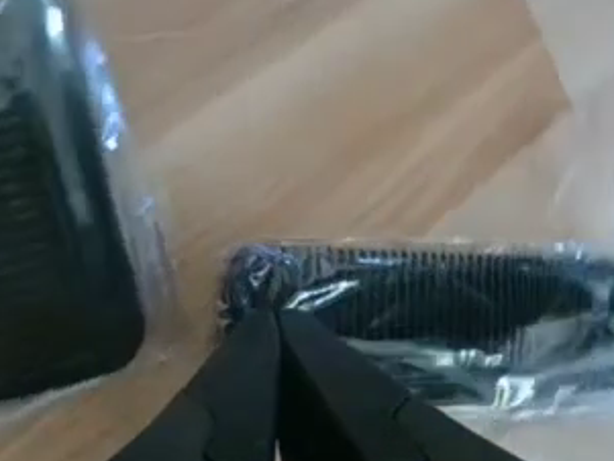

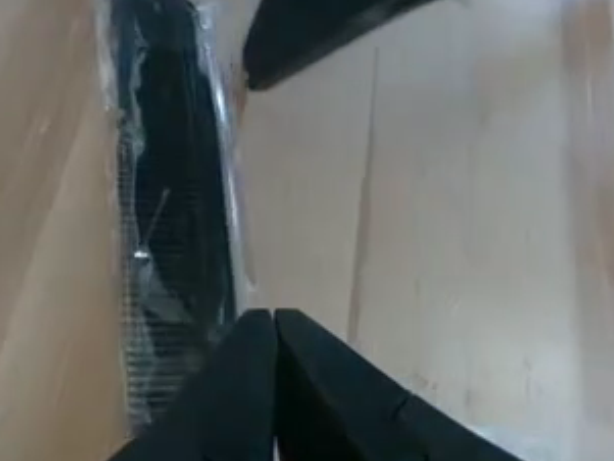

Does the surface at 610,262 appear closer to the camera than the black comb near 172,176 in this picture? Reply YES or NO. NO
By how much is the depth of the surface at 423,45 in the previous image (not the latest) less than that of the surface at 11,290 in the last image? 31mm
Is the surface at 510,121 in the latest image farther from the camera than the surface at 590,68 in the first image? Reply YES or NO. YES
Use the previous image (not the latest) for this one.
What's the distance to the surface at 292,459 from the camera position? 88mm
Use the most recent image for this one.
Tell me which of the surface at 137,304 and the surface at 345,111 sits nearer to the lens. the surface at 137,304
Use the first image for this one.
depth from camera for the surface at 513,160 117mm
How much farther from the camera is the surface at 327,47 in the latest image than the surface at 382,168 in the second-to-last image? 69mm
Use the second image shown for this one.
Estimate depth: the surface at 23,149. 153mm
